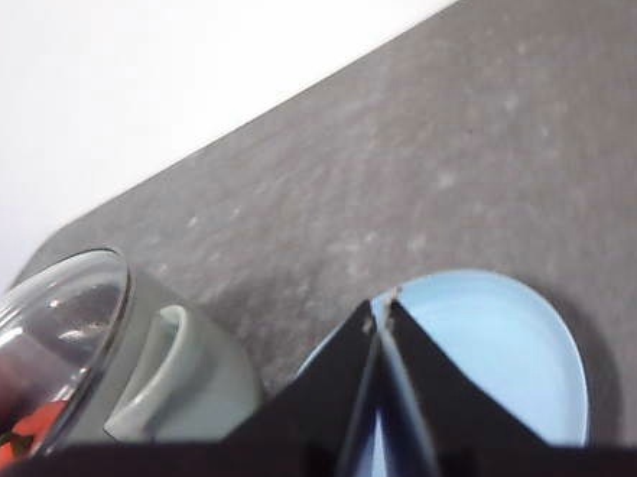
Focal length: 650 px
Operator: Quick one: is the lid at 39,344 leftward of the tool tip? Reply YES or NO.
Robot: YES
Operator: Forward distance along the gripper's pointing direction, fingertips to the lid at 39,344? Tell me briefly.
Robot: 279 millimeters forward.
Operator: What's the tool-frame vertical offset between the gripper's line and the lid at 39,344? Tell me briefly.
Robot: Offset is 197 millimeters down.
